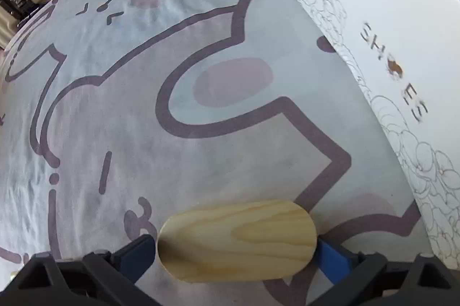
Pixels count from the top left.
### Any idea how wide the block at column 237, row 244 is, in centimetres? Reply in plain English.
The physical width of the block at column 237, row 244 comes out to 3.9 centimetres.

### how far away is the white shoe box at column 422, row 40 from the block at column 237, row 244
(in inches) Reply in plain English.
Between the block at column 237, row 244 and the white shoe box at column 422, row 40, the distance is 5.0 inches.

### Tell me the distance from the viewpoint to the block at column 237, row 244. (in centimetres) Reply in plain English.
Seen from the camera, the block at column 237, row 244 lies at a depth of 12.2 centimetres.

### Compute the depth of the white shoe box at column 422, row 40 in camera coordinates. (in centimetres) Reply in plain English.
From the viewpoint of this photo, the white shoe box at column 422, row 40 is 8.6 centimetres away.

